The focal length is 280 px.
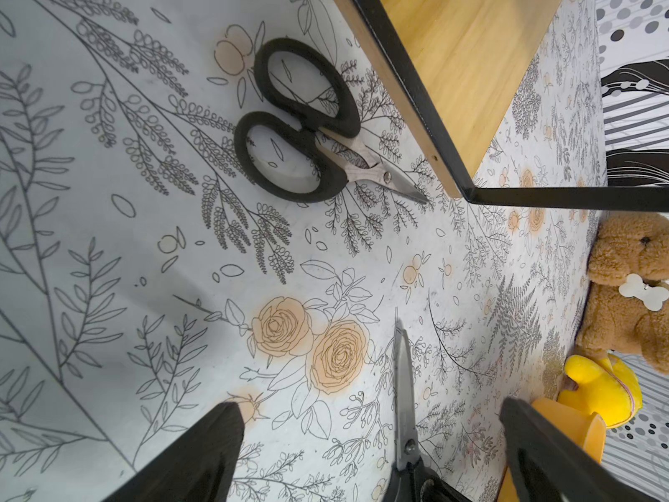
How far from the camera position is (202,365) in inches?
4.64

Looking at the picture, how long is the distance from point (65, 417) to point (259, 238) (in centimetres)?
7.9

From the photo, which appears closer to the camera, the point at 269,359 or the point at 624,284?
the point at 269,359

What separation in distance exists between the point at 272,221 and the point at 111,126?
0.186ft

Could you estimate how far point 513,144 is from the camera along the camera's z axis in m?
0.23

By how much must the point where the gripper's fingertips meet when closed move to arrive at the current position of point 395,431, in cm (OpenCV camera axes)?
(3.2, 6.6, 9.8)

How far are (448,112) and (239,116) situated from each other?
0.390 feet

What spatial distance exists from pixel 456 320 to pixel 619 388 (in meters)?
0.37

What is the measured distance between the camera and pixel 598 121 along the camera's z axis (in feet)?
1.18

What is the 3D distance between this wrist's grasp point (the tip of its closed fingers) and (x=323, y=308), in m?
0.06

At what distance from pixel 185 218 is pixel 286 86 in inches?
2.53

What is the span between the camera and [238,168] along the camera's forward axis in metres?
0.12

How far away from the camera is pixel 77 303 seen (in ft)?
0.31

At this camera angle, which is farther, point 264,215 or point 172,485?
point 264,215

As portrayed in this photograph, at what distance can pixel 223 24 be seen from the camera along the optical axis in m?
0.11

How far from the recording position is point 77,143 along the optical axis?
9.1 centimetres

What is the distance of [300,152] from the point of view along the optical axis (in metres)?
0.13

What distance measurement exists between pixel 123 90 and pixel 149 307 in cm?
6.5

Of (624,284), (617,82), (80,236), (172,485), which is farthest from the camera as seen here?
(624,284)

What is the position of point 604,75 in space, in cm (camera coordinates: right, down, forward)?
(37.5, -22.9, 35.3)

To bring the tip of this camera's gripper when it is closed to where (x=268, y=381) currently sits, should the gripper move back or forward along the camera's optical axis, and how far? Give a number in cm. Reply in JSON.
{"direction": "forward", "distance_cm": 4.0}

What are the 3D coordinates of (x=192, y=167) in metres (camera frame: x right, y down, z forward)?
(-0.050, -0.028, 0.107)

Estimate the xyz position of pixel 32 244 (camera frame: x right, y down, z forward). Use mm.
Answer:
(-84, -2, 89)

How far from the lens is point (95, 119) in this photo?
0.303 ft

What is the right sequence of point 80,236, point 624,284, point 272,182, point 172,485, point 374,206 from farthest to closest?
point 624,284 → point 374,206 → point 272,182 → point 80,236 → point 172,485

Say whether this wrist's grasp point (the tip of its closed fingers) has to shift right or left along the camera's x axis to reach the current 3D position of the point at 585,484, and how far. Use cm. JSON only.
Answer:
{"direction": "right", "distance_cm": 4.1}
